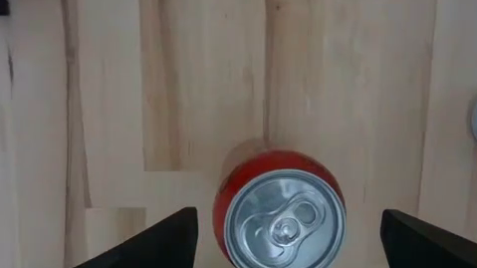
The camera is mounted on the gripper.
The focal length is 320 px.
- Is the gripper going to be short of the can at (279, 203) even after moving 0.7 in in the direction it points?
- yes
